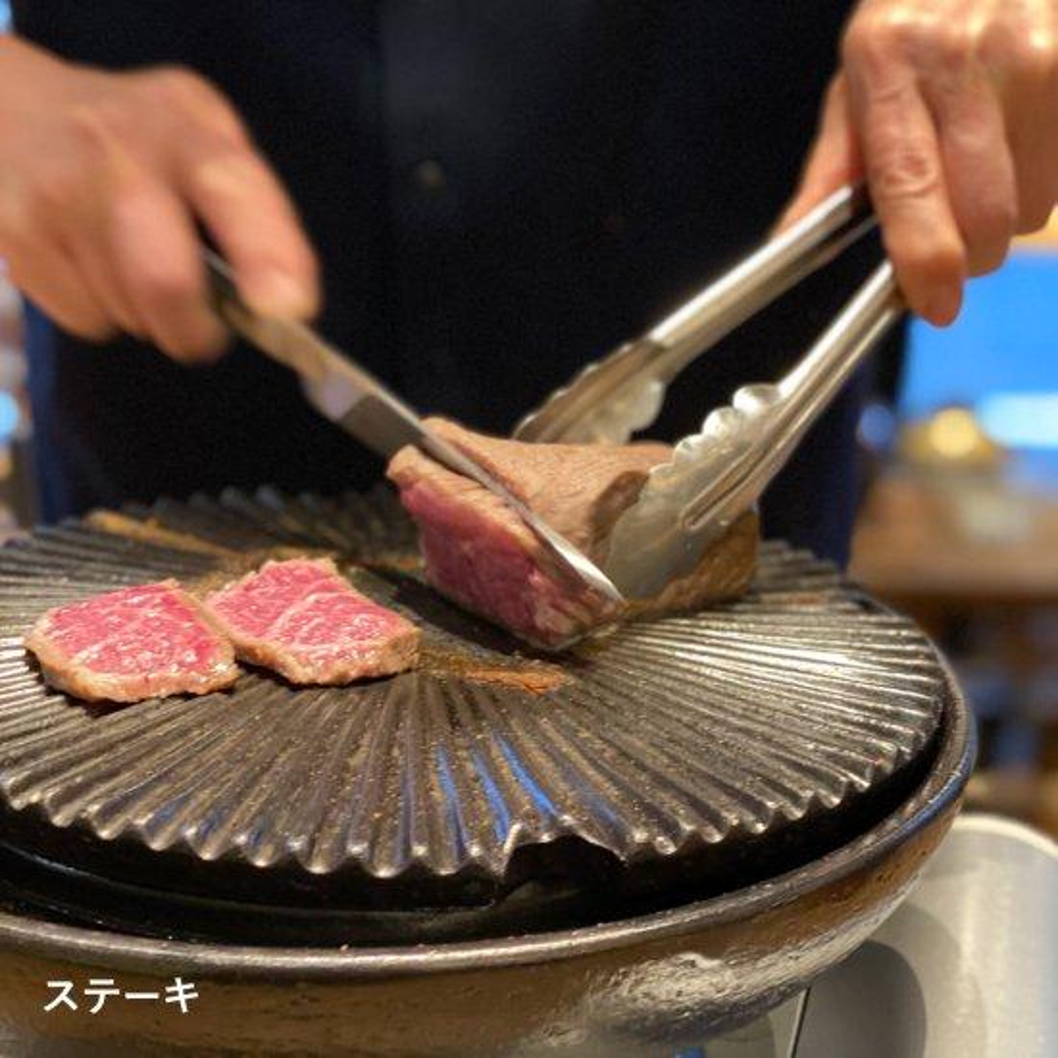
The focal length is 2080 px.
The camera depth at the thick steak piece at (574, 508) is 20.6 in.
From where the picture was taken, the stainless steel tongs handle at (695, 329) is about 22.9 in away.
Looking at the point at (531, 860) and the point at (412, 202), what sits nearer the lens is the point at (531, 860).
The point at (758, 864) lies at roughly 18.3 in from the camera.
From the lens, the point at (772, 835) is about 18.2 in away.
